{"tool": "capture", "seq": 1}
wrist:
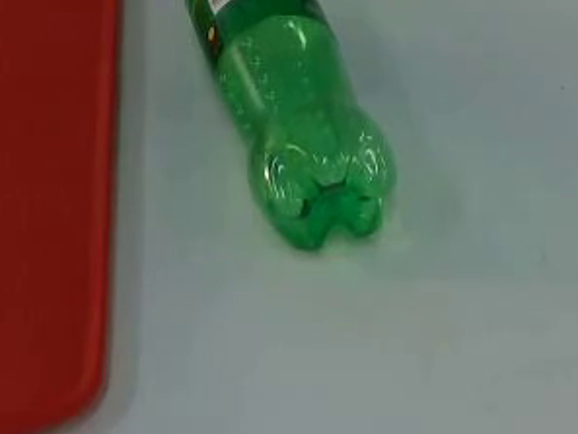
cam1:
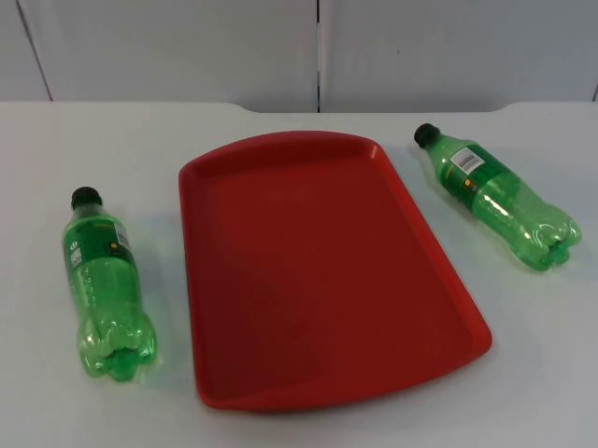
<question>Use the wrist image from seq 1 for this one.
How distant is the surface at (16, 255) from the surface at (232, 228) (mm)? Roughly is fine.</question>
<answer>96</answer>
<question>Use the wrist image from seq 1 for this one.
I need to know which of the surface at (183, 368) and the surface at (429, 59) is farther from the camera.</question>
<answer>surface at (429, 59)</answer>
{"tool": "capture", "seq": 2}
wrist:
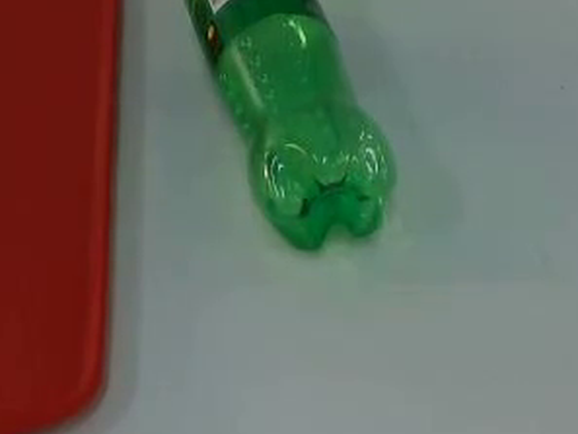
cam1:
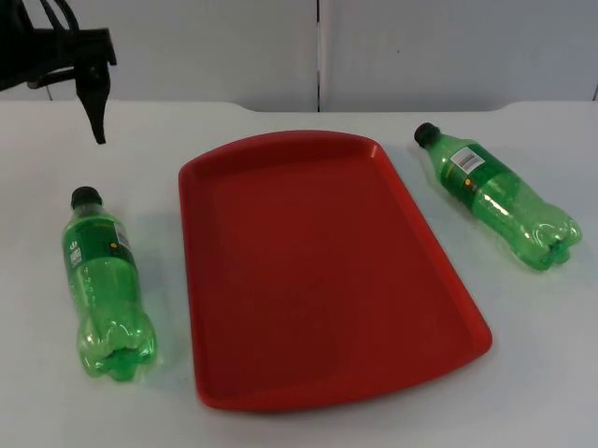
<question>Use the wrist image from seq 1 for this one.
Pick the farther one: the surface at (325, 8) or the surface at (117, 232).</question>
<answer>surface at (325, 8)</answer>
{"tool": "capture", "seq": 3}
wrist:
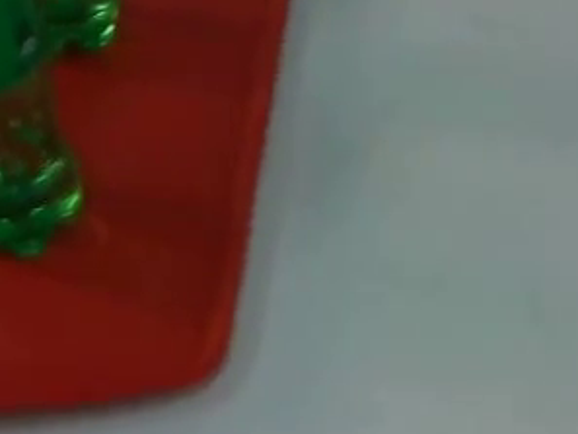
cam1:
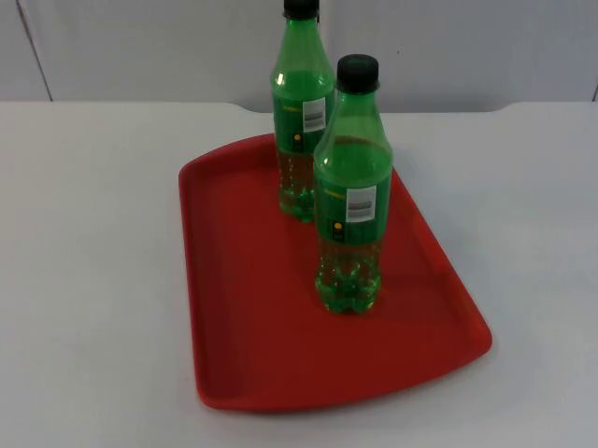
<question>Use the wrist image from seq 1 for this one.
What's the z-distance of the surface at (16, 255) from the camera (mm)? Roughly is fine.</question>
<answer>525</answer>
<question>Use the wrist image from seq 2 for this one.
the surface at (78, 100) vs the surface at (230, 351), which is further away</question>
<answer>surface at (78, 100)</answer>
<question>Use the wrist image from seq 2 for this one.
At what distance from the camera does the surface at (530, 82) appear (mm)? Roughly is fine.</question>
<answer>587</answer>
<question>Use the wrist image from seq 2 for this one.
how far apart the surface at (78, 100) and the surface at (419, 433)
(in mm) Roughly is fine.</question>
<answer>255</answer>
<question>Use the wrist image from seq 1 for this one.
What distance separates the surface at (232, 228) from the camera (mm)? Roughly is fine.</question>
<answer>532</answer>
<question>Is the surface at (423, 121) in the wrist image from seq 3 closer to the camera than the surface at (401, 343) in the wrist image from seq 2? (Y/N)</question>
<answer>N</answer>
